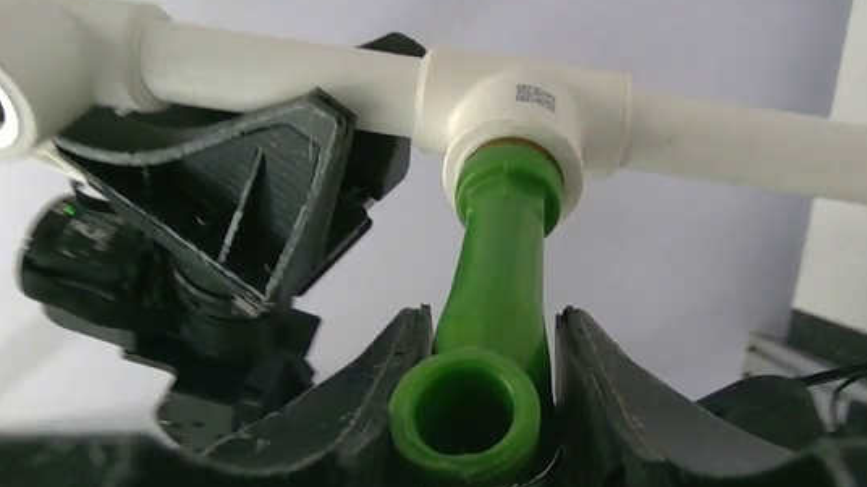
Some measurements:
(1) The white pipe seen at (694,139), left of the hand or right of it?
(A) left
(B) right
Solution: B
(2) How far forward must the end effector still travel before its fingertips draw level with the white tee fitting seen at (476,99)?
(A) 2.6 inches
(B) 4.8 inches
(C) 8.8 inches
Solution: A
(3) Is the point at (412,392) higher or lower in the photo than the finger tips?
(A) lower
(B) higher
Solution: A
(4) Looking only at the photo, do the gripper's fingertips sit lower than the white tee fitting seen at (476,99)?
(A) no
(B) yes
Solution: B
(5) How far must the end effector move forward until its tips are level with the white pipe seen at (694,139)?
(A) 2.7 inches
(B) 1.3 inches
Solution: A
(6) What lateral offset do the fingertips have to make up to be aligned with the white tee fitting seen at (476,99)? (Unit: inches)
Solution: 0.3 inches to the left
